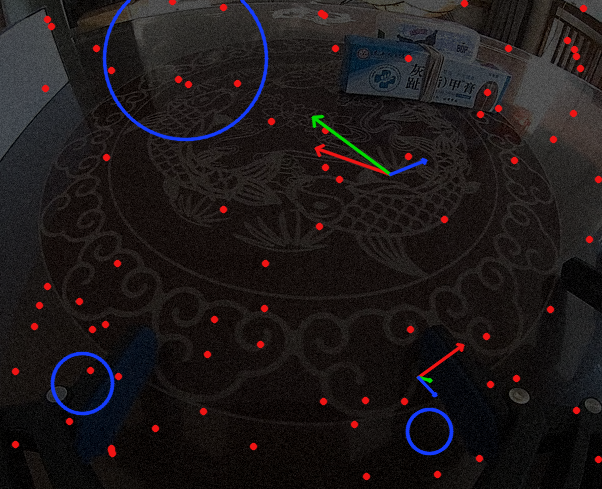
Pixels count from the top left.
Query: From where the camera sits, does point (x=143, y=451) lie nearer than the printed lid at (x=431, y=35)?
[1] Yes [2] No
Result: [1] Yes
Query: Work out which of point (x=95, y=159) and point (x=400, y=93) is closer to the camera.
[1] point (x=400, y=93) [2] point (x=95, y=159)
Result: [2] point (x=95, y=159)
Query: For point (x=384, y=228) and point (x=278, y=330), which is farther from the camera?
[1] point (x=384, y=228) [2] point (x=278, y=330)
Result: [1] point (x=384, y=228)
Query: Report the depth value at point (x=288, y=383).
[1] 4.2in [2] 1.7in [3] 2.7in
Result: [1] 4.2in
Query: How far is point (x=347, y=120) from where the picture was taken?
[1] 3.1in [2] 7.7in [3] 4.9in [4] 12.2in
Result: [2] 7.7in
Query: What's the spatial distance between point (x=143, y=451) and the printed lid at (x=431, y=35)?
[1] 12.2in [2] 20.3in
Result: [1] 12.2in
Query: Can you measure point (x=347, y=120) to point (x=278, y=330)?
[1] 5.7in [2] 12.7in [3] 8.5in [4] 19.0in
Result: [1] 5.7in
